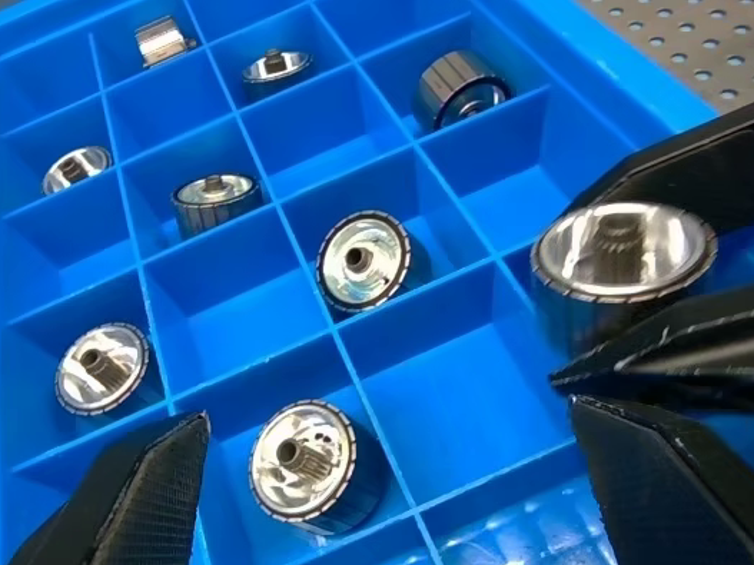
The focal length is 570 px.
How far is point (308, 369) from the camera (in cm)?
17.2
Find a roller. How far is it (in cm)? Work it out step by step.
Position in the image: (624, 255)
Endpoints: (536, 305), (696, 216)
Size in pixels = √((696 − 536)² + (305 − 216)²) = 183 px
True size ≈ 3.9 cm
Depth = focal length × true size ÷ size in pixels = 570 × 3.9 ÷ 183 = 12.1 cm
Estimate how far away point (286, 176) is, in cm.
24.4
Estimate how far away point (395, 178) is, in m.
0.20
